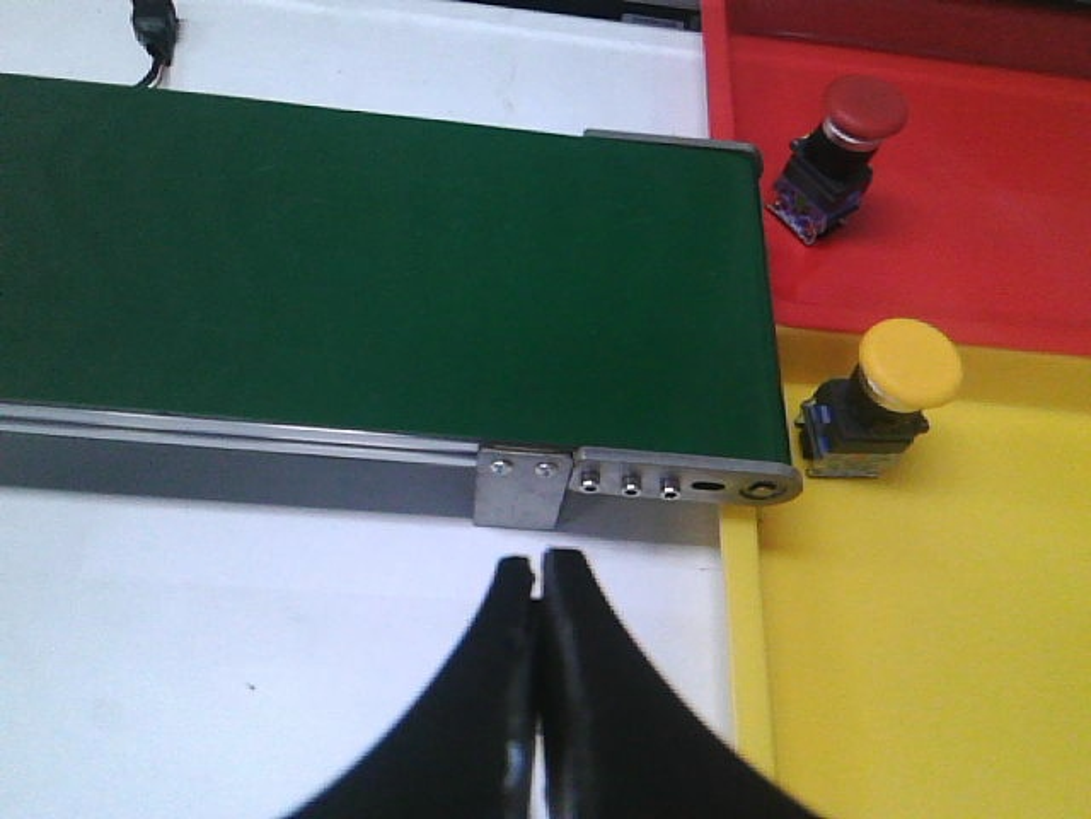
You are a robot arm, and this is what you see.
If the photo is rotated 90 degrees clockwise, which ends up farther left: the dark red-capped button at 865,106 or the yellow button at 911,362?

the yellow button

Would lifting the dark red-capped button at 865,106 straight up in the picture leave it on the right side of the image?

yes

